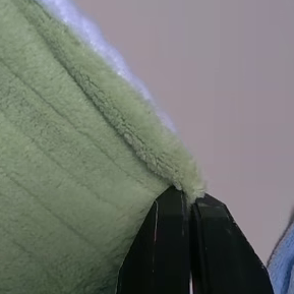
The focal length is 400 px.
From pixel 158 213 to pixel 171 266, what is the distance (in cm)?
2.5

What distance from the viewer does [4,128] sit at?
122 mm

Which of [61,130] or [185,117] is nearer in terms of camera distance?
[61,130]

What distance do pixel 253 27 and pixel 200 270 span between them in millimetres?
216

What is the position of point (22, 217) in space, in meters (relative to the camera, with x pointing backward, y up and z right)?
(-0.117, -0.021, -0.037)

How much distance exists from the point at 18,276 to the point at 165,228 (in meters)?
0.045

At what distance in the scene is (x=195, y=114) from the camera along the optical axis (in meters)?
0.206

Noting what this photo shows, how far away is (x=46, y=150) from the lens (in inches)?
4.95

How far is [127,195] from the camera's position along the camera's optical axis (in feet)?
0.434

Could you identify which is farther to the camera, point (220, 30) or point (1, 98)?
point (220, 30)

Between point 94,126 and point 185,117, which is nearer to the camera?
point 94,126

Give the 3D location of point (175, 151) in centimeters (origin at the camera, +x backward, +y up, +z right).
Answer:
(-13.5, -0.2, 1.0)

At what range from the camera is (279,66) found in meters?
0.272

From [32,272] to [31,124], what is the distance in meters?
0.045

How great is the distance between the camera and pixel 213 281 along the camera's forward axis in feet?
0.270

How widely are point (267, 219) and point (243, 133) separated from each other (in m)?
0.049

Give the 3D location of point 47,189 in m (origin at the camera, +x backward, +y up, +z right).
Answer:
(-0.122, -0.013, -0.030)

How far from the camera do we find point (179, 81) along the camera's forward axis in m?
0.208

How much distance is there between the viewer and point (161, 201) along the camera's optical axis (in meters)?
0.121

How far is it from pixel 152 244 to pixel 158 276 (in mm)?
12

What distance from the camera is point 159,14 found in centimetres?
21.5
